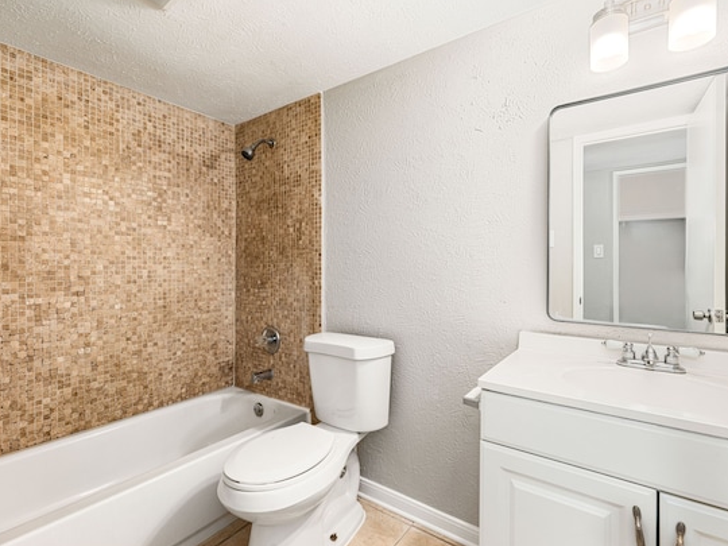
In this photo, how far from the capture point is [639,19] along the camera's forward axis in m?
1.12

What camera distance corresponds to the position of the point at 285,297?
2113 mm

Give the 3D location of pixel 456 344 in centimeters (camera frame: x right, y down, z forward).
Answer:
(40, 31, 151)

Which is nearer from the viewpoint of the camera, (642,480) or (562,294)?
(642,480)

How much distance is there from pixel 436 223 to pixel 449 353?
573mm

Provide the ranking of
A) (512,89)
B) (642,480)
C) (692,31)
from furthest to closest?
(512,89), (692,31), (642,480)

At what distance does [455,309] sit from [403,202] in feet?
1.79

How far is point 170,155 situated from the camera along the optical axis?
2105 millimetres

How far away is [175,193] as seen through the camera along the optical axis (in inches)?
84.0

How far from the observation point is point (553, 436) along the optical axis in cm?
88

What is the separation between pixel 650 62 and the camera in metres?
1.12

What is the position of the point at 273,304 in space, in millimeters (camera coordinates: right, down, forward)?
(-538, 187, 2176)

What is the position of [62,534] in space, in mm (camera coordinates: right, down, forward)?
(-943, 823, 1171)

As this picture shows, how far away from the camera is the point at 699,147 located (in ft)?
3.45

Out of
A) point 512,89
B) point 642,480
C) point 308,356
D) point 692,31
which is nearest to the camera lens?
point 642,480

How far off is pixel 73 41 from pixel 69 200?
2.21 ft

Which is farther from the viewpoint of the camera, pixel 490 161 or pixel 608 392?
pixel 490 161

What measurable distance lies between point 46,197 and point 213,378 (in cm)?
127

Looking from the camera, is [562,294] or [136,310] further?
[136,310]

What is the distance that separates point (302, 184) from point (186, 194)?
0.72 meters

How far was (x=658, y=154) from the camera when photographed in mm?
1112

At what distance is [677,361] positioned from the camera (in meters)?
1.03

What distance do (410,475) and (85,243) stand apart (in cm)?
190
